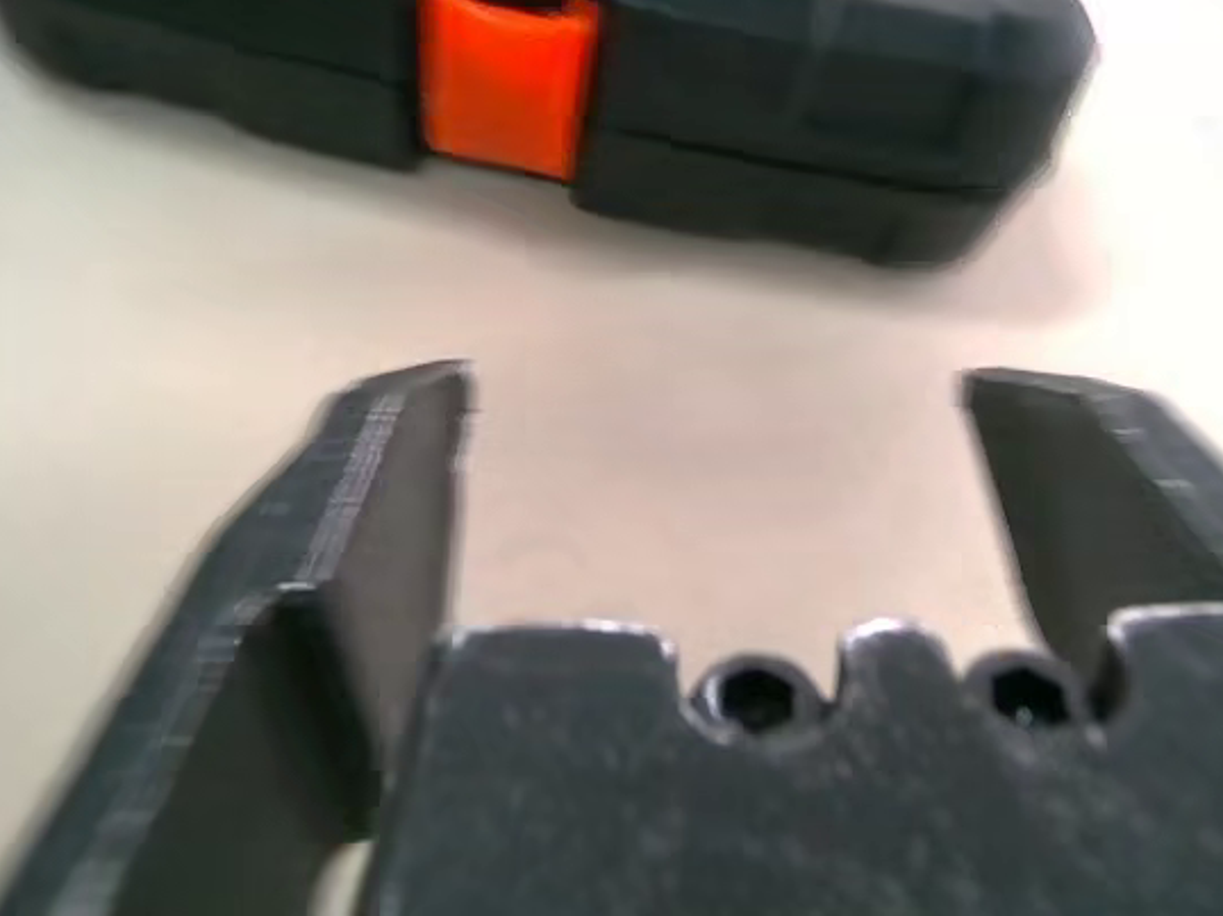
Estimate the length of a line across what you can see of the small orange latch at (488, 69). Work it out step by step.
Physical size ~ 3.2 cm
Opposite edges: (421, 57), (586, 87)
Size in pixels = sqrt((586 - 421)**2 + (87 - 57)**2) = 168 px
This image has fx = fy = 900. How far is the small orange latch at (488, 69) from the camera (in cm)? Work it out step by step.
Depth = focal length * physical size / size in pixels = 900 * 3.2 / 168 = 17.1 cm
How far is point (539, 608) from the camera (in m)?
0.140
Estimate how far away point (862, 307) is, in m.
0.203
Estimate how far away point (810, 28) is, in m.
0.165
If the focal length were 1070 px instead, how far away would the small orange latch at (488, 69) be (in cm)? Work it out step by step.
Depth = focal length * physical size / size in pixels = 1070 * 3.2 / 168 = 20.4 cm
